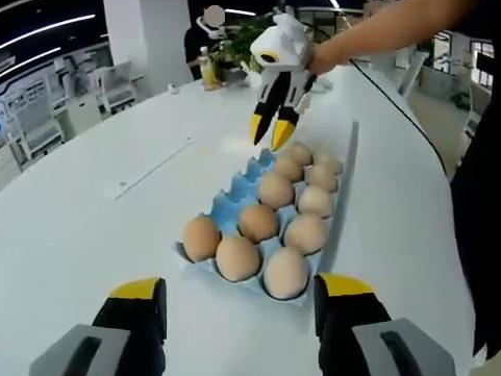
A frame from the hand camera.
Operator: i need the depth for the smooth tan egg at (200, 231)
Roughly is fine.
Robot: Somewhere near 0.21 m.
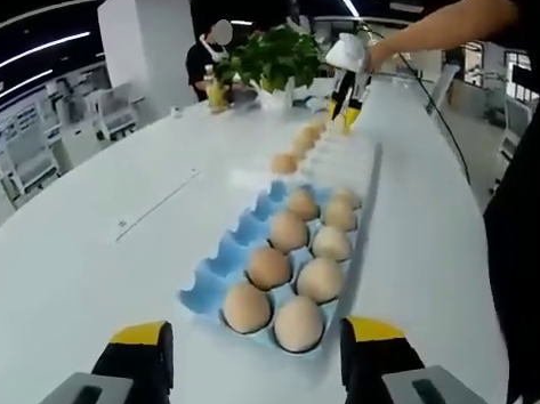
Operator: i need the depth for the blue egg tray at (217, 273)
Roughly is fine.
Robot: Somewhere near 0.25 m.
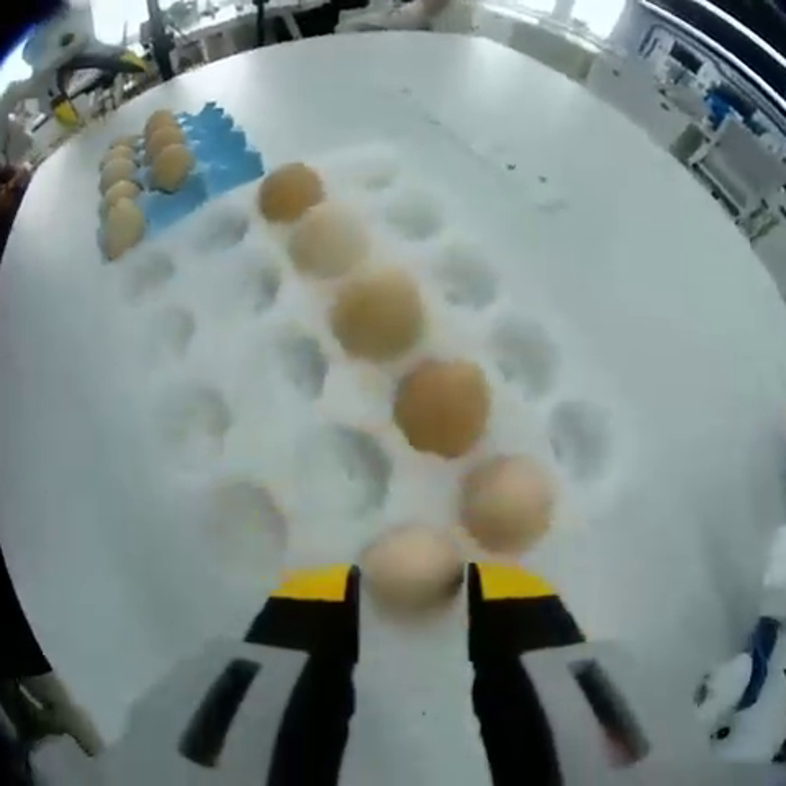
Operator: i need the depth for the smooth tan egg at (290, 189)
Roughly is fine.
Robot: Somewhere near 0.16 m.
